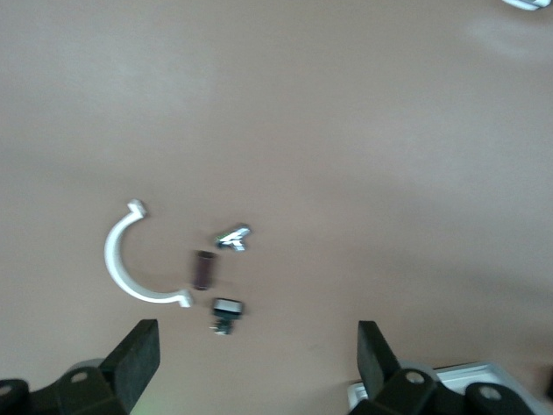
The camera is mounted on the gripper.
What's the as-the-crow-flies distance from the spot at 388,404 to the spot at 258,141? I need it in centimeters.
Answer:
Approximately 47.9 cm
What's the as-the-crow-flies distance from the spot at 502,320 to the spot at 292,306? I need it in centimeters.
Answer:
Approximately 40.4 cm
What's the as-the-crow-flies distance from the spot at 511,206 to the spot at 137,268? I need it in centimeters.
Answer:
Approximately 65.8 cm
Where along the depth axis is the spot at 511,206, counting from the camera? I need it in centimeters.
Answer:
Approximately 58.3 cm
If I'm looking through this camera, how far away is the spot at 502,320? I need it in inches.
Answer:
Approximately 24.9 in
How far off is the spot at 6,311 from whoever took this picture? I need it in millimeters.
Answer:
Approximately 594 mm
